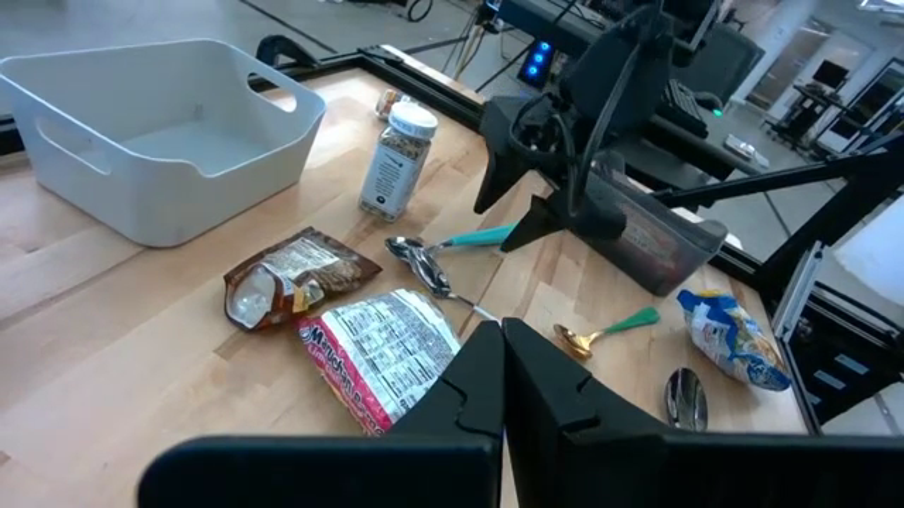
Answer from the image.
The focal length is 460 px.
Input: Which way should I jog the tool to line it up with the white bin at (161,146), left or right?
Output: left
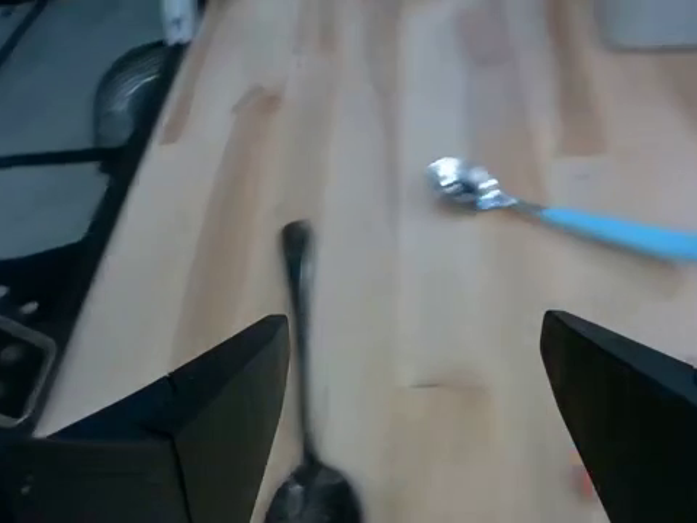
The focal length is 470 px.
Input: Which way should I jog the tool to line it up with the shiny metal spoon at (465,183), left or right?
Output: right
